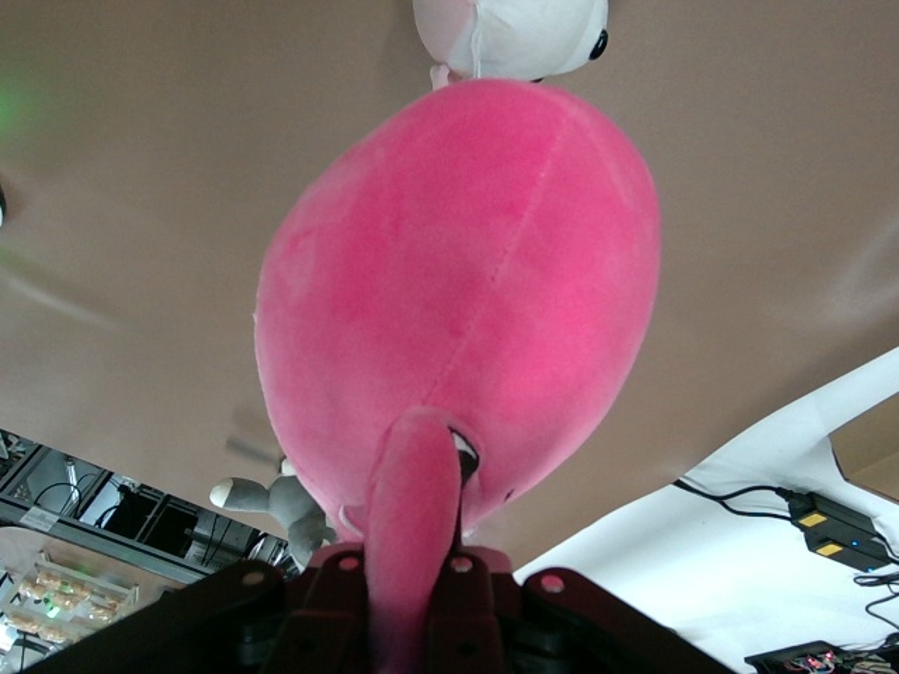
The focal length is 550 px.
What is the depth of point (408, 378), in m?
0.128
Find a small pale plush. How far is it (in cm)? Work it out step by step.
Pixel: (475, 38)
Edge pixels: (424, 44), (606, 44)
Apparent span = 606 - 424 = 182 px
Physical span ≈ 9.9 cm
Depth = focal length · physical span / apparent span = 550 · 9.9 / 182 = 29.9 cm
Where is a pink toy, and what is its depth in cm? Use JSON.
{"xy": [457, 281], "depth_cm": 13.7}
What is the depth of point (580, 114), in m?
0.169
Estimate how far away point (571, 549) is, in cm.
103.5
